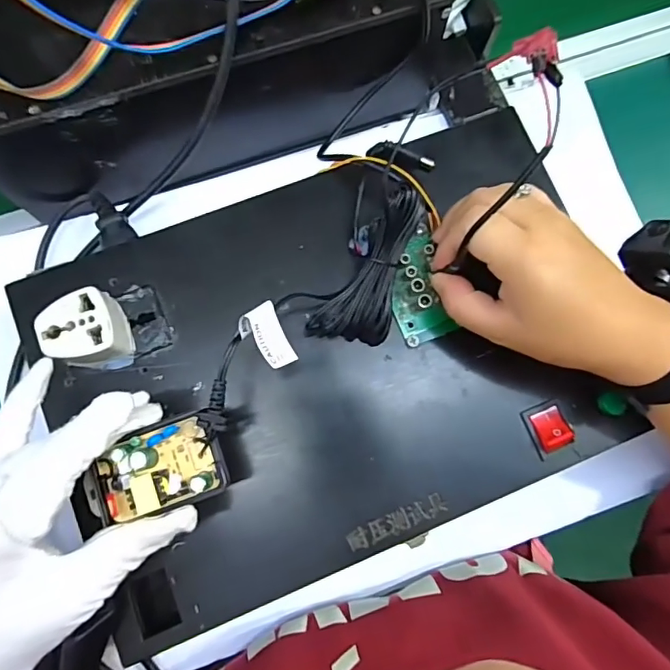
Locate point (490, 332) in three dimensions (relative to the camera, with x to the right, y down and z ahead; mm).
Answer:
(82, -2, 268)

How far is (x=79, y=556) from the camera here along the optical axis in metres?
0.219

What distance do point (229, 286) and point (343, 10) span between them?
0.174 meters

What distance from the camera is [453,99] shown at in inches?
15.63

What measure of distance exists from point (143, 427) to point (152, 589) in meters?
0.114

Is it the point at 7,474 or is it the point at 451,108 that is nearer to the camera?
the point at 7,474

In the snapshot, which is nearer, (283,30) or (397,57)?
(283,30)

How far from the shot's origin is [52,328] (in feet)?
0.884

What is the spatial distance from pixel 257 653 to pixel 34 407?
0.600 ft

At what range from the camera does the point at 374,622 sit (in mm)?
288

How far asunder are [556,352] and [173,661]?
0.304 m

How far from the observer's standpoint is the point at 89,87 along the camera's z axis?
27.6 cm

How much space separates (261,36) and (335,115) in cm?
9.0

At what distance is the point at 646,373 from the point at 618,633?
0.126 m

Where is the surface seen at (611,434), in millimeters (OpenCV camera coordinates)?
(167, 60, 306)

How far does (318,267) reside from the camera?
1.037ft

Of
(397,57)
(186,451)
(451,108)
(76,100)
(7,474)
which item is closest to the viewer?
(7,474)

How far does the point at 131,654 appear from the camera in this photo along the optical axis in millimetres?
270

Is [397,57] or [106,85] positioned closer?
[106,85]

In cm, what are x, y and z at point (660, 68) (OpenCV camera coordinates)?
(27.8, -22.7, 43.3)

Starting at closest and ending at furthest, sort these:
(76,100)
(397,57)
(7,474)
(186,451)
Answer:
(7,474) < (186,451) < (76,100) < (397,57)

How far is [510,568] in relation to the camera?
30.8 centimetres

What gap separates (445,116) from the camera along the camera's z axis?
15.79 inches
